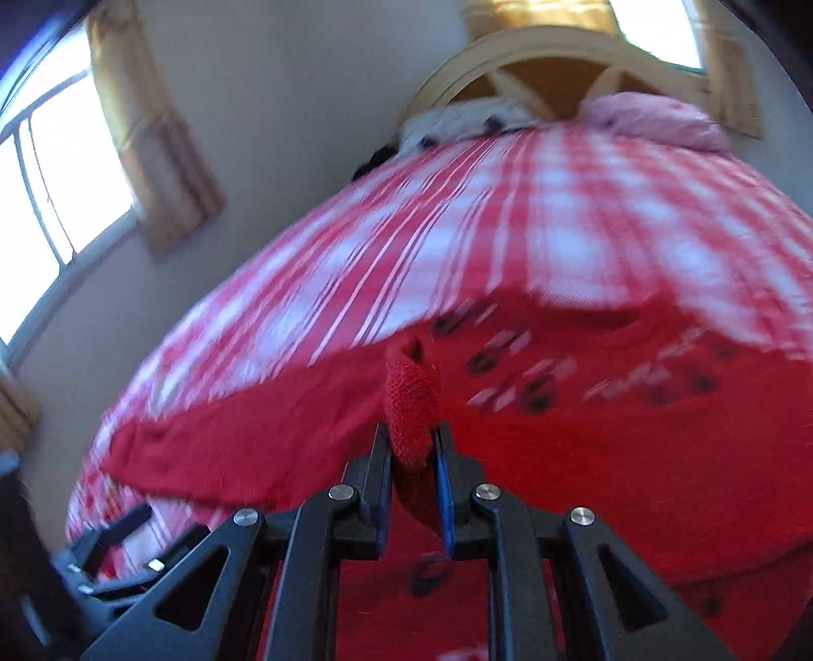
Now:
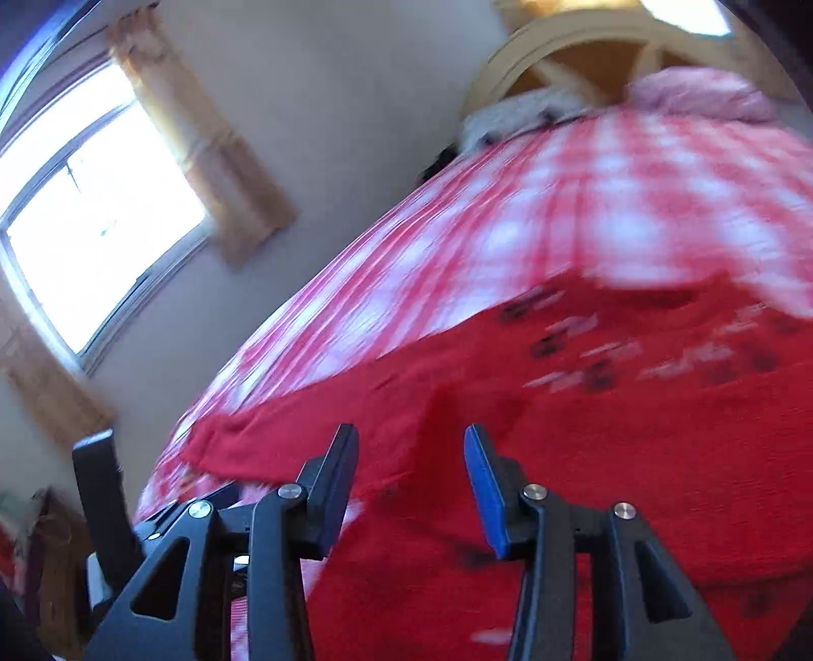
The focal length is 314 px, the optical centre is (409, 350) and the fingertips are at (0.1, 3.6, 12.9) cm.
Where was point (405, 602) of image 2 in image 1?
[355, 627]
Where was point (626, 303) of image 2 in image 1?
[564, 321]
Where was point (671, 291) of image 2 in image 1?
[609, 310]
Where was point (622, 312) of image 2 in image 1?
[559, 330]
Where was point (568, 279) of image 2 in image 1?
[502, 293]
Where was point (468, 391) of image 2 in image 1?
[399, 405]
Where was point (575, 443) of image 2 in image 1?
[513, 459]
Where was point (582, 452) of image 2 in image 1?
[520, 468]
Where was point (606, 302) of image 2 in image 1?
[542, 319]
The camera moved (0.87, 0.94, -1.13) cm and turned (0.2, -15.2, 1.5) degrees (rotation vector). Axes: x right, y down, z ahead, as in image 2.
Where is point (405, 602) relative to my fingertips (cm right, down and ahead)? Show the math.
Match in image 1: (355, 627)
Lens distortion: too large to triangulate
Depth by eye ≈ 12.6 cm
Right of the camera ≈ -0.2 cm
Down from the camera ≈ 13.4 cm
Offset = (right, down, depth) - fingertips = (-0.2, 13.4, 12.6) - (0.1, 3.6, 12.9) = (-0.3, 9.8, -0.3) cm
Between the fingers? no
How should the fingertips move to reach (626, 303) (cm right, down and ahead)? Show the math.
Match in image 1: (564, 321)
Lens distortion: too large to triangulate
Depth by eye ≈ 18.8 cm
Right of the camera ≈ 15.9 cm
Down from the camera ≈ -3.4 cm
Offset = (right, down, depth) - fingertips = (15.9, -3.4, 18.8) - (0.1, 3.6, 12.9) = (15.8, -7.0, 5.9) cm
Between the fingers? no
